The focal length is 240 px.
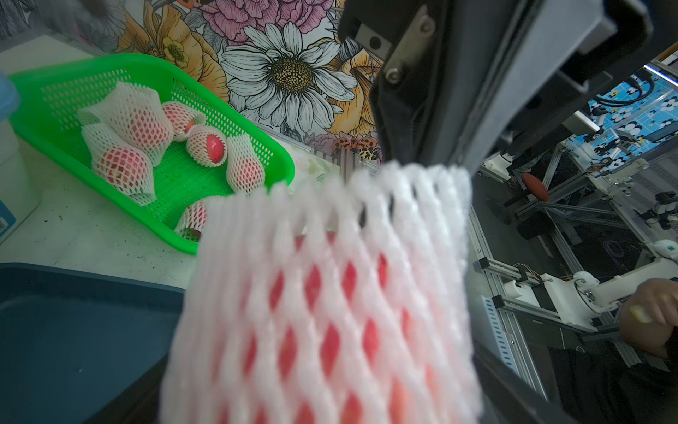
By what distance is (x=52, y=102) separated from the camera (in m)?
0.367

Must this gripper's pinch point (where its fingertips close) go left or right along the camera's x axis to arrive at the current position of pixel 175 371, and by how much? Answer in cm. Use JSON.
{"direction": "left", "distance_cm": 3.8}

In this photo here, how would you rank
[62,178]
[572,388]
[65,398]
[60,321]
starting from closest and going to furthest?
[65,398] < [60,321] < [62,178] < [572,388]

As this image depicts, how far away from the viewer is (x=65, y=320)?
0.952 feet

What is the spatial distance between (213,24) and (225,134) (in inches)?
10.47

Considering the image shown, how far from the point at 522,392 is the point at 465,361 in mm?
17

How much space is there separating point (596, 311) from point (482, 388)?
1052 mm

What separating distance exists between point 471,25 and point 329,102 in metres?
0.630

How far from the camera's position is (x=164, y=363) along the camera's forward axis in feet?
0.234

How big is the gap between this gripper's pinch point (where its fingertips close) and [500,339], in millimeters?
728

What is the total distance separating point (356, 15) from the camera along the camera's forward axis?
0.117 m

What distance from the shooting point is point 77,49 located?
51.6 centimetres

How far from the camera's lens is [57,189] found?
361 millimetres

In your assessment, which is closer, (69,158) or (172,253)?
(69,158)

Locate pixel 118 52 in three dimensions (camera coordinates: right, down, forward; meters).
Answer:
(-0.538, -0.362, 0.601)

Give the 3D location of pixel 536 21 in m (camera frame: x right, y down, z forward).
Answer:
(0.059, -0.049, 0.068)

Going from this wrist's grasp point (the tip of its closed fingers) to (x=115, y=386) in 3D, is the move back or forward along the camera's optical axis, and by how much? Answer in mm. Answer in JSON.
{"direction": "forward", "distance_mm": 184}

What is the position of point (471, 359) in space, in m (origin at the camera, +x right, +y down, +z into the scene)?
(0.046, 0.047, 0.078)

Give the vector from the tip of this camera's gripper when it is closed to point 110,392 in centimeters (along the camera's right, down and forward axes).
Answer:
(-25.5, 15.2, 17.9)

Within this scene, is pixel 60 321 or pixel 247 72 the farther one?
pixel 247 72

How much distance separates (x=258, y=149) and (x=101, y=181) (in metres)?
0.245

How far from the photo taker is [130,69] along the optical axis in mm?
446

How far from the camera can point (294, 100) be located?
0.659m

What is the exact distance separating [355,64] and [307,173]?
277mm

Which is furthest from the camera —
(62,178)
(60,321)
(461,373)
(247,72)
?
(247,72)

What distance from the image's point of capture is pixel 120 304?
1.041 feet

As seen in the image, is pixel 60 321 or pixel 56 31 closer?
pixel 60 321
